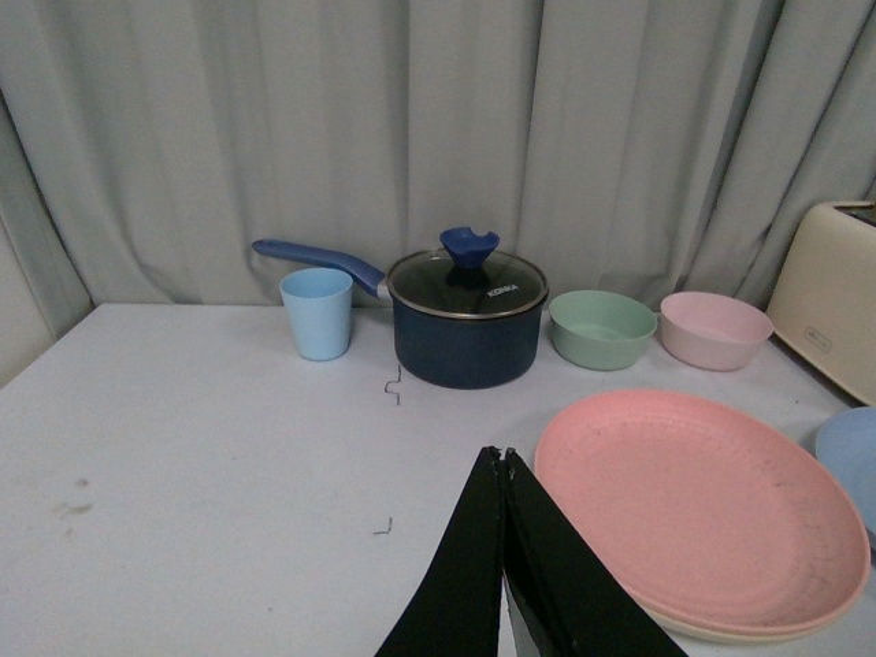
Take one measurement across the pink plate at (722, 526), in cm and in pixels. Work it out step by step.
Physical span ≈ 22.7 cm
Opposite edges: (593, 397), (822, 626)
Span in the image = √((822 − 593)² + (626 − 397)²) = 324 px
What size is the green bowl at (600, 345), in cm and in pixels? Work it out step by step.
Physical span ≈ 11.2 cm
Opposite edges: (552, 330), (654, 330)
Span in the image = 654 − 552 = 102 px
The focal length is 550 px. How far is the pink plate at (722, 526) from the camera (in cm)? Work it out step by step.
Depth = focal length × physical span / span in the image = 550 × 22.7 / 324 = 38.5 cm
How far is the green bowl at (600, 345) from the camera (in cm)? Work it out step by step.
Depth = focal length × physical span / span in the image = 550 × 11.2 / 102 = 60.4 cm
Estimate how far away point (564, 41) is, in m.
0.510
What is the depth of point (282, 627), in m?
0.343
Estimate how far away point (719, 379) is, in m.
0.591
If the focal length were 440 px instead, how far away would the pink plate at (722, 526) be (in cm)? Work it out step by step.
Depth = focal length × physical span / span in the image = 440 × 22.7 / 324 = 30.8 cm
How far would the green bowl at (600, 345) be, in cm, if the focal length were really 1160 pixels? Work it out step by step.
Depth = focal length × physical span / span in the image = 1160 × 11.2 / 102 = 127.4 cm
